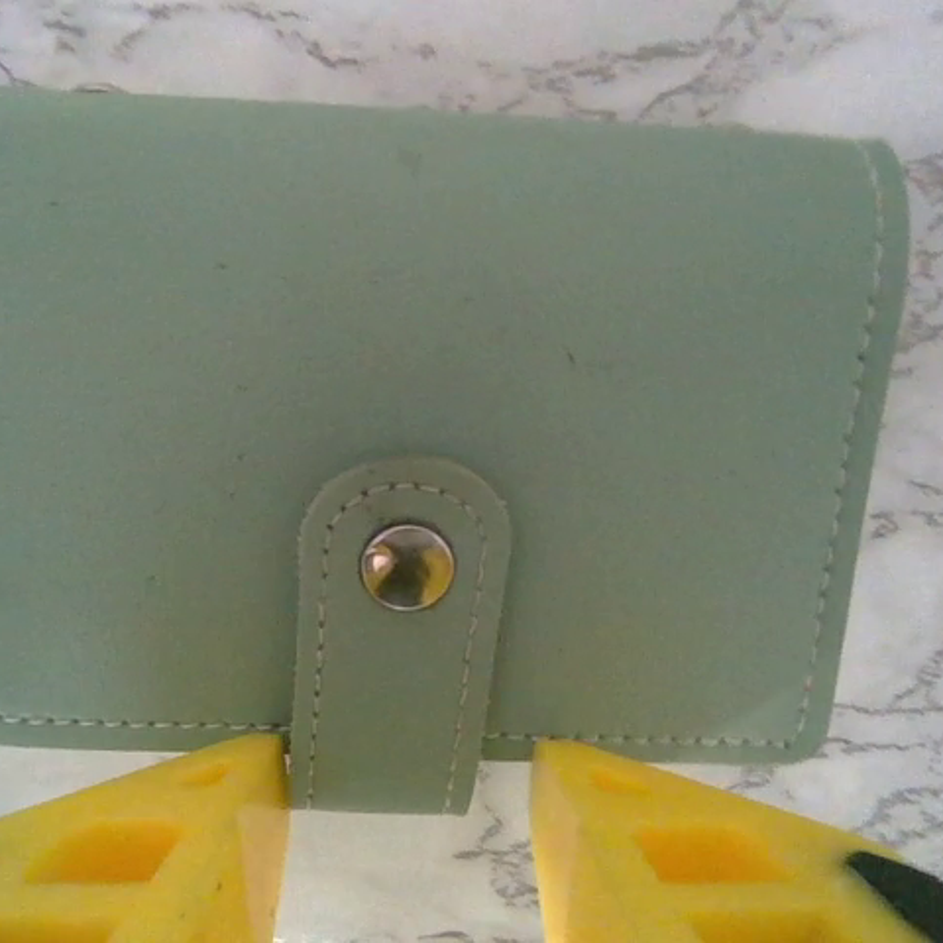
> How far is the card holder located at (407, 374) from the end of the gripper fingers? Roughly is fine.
5 cm.
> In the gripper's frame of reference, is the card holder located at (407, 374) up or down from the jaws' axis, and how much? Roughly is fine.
Up 5 cm.
